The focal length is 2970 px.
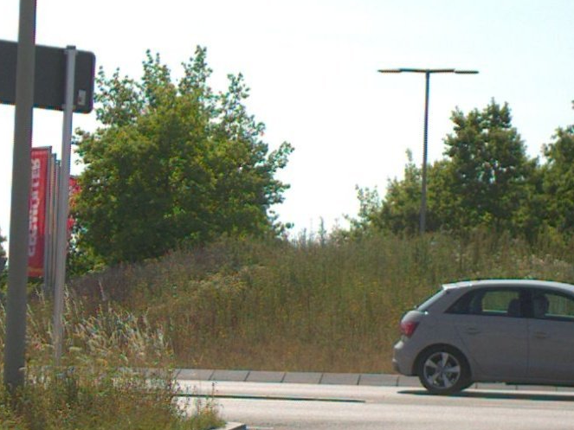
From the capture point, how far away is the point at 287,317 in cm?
4857

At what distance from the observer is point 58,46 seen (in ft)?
73.5

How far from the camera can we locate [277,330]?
156 feet

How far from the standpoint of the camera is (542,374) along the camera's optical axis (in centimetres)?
3589

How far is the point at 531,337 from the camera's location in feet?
118

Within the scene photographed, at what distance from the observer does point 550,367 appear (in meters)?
35.8

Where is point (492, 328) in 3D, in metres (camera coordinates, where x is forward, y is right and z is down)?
(35.97, 2.48, 1.36)

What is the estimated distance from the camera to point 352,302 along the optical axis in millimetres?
48499

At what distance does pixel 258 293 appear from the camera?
49.7 metres

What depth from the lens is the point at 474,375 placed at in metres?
36.0
